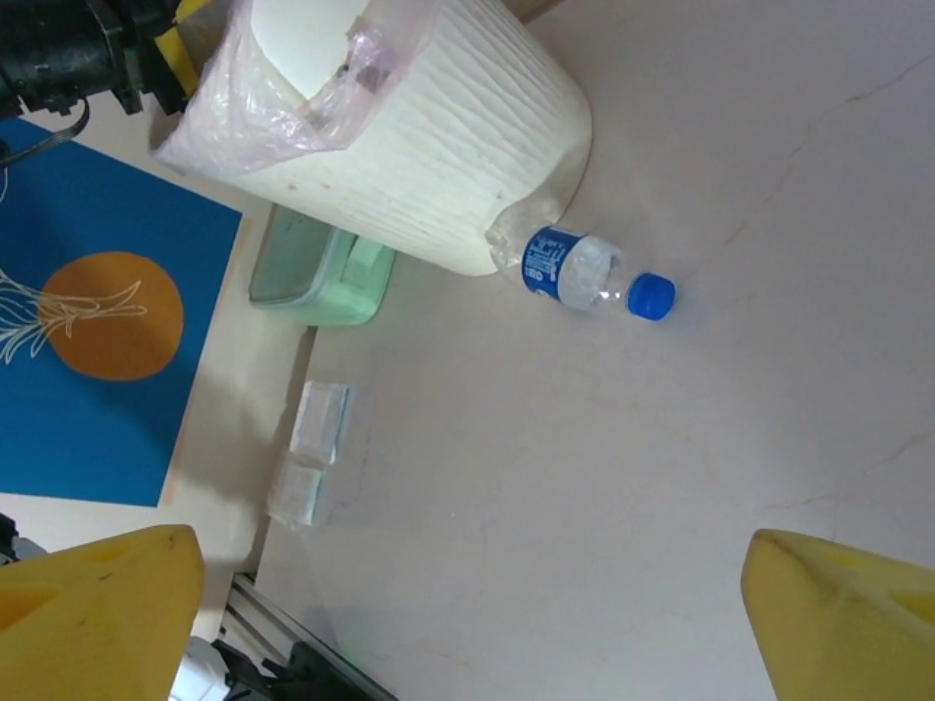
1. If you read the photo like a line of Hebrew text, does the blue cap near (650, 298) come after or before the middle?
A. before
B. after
A
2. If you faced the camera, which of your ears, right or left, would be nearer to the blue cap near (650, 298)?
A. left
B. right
A
